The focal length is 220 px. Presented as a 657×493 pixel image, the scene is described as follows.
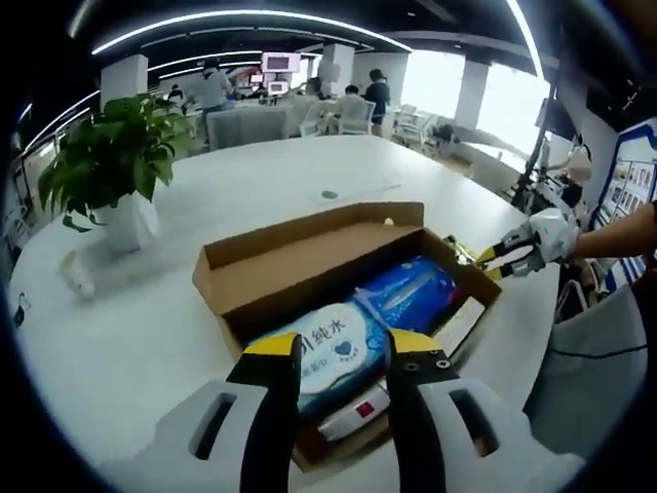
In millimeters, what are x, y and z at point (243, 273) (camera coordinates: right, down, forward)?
(-122, 46, 260)

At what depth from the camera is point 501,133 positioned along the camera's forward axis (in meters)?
3.238

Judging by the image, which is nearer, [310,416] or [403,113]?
[310,416]

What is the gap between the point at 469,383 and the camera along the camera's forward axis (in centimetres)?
5.1

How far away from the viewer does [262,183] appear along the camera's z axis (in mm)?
563

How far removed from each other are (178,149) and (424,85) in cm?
578.0

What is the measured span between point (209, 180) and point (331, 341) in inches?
23.63

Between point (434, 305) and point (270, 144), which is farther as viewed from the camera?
point (270, 144)

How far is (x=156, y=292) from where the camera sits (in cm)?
25.4

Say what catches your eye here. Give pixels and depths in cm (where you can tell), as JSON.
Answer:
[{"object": "broad white round table", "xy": [133, 329]}, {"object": "white pot", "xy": [129, 224]}, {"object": "glossy blue soft pack", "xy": [411, 294], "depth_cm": 24.3}]

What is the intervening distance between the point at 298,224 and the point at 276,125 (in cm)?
86.1

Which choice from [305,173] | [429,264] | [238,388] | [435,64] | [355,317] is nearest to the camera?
[238,388]

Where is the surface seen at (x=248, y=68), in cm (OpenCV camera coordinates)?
(-255.4, -485.2, 441.8)

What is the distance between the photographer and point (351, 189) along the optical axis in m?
0.578

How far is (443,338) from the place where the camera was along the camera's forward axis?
7.67 inches

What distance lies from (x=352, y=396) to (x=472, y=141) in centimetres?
520.3

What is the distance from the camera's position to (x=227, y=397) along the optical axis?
0.050 meters

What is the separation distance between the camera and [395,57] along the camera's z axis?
14.045 feet
